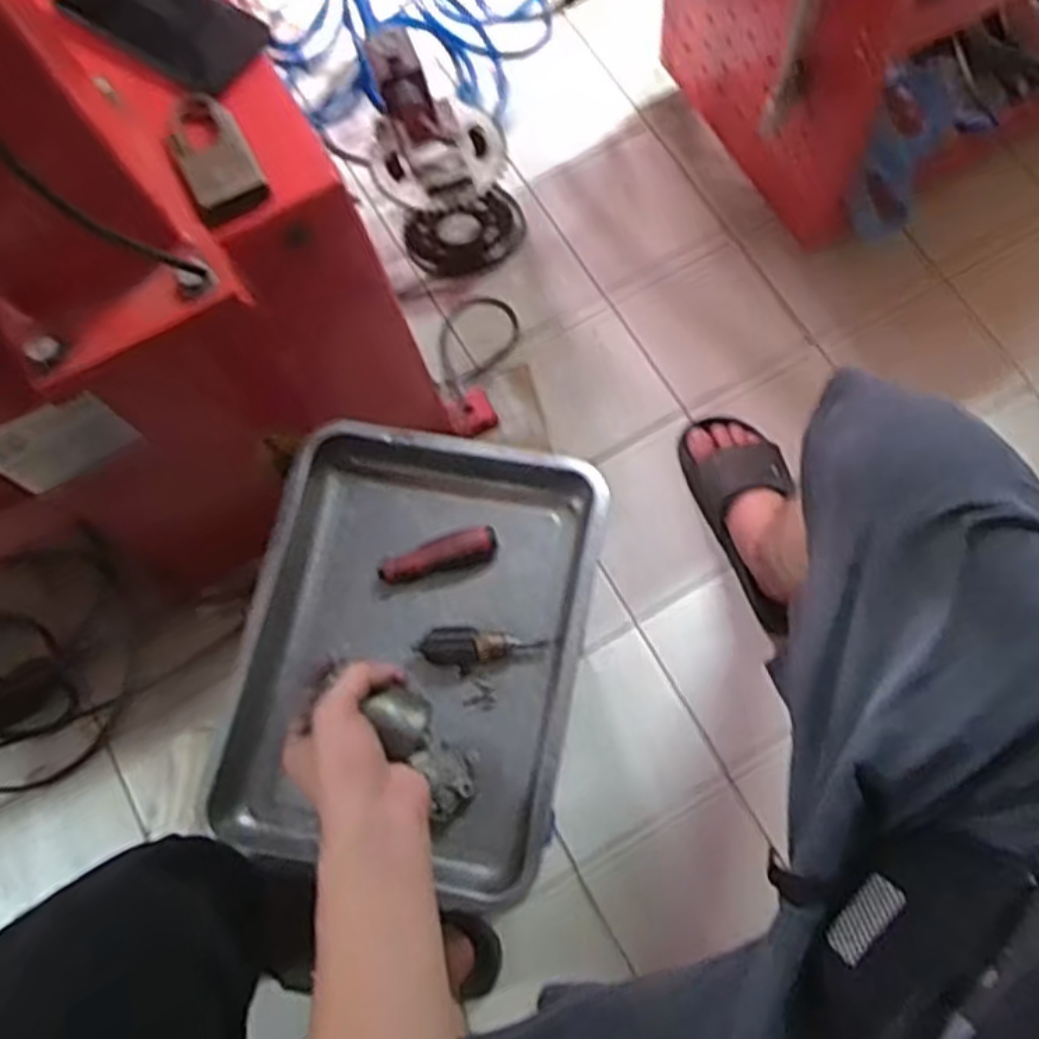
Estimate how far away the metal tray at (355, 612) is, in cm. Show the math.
Edges: (555, 454), (445, 907)
Actual span ≈ 40.6 cm
Apparent span = √((555 − 445)² + (907 − 454)²) = 466 px
Focal length ≈ 900 px
Distance = focal length × actual span / apparent span = 900 × 40.6 / 466 = 78.4 cm
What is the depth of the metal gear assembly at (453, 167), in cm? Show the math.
Edges: (377, 30), (491, 269)
Actual span ≈ 31.6 cm
Apparent span = √((491 − 377)² + (269 − 30)²) = 265 px
Distance = focal length × actual span / apparent span = 900 × 31.6 / 265 = 107.3 cm
